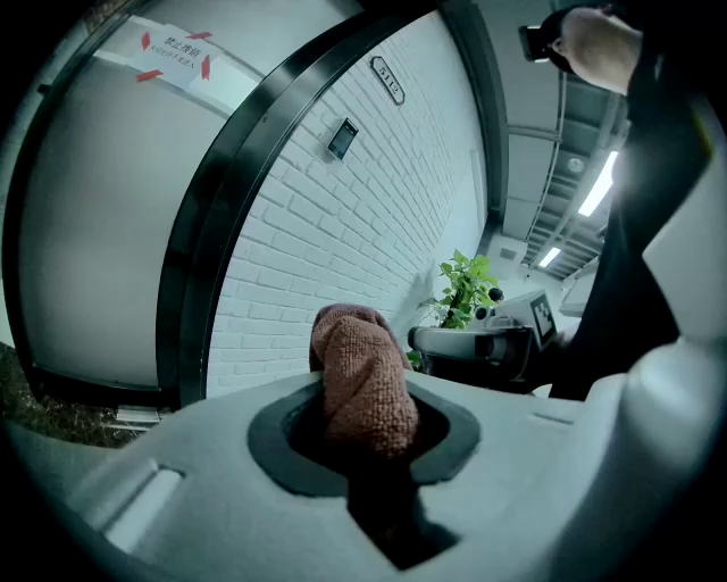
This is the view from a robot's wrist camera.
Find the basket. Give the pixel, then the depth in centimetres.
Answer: I can't find the basket in this picture.
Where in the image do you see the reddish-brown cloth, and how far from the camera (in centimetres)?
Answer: <361, 365>, 7.5 centimeters
